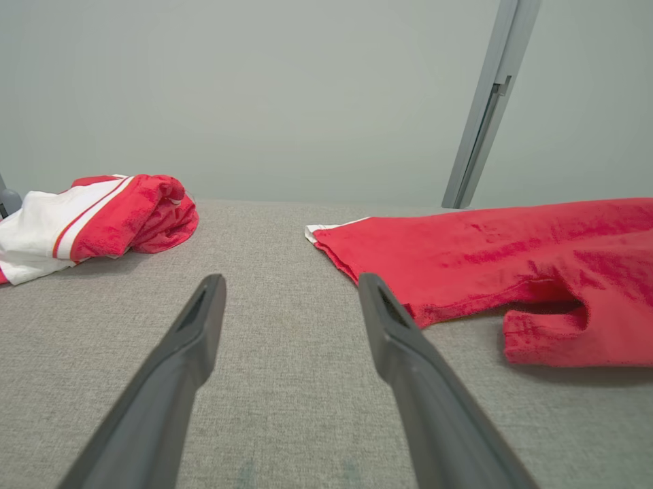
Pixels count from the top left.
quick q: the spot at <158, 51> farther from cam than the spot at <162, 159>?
no
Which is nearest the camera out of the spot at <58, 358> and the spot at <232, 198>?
In this photo, of the spot at <58, 358> and the spot at <232, 198>, the one closer to the camera is the spot at <58, 358>.
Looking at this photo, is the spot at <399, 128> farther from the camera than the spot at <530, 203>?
no
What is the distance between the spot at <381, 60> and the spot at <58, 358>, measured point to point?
Straight-line distance, the spot at <381, 60> to the spot at <58, 358>: 24.6 inches.
